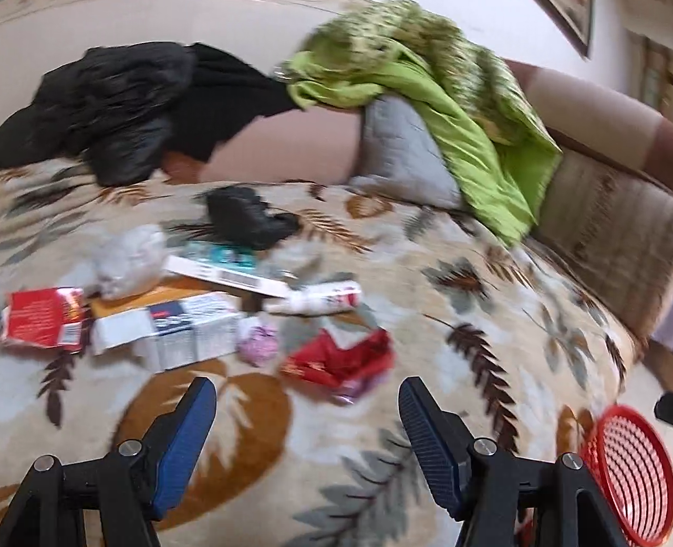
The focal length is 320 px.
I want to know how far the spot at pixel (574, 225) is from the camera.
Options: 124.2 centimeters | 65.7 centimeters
65.7 centimeters
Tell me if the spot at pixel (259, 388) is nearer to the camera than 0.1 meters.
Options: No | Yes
No
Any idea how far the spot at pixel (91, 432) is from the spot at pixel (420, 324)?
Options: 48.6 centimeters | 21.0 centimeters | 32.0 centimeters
32.0 centimeters
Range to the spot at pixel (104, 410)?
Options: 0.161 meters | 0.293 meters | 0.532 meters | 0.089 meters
0.161 meters
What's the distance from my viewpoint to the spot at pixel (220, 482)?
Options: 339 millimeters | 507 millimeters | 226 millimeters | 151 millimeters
151 millimeters
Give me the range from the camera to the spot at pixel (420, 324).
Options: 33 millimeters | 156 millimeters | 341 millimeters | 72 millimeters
341 millimeters
